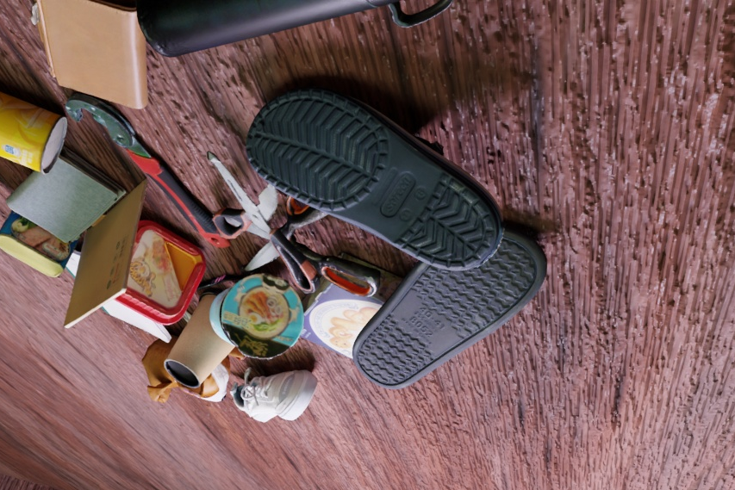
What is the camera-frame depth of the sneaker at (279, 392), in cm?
132.2
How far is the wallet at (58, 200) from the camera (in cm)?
100.0
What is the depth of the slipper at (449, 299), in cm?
88.9
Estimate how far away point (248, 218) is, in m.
0.858
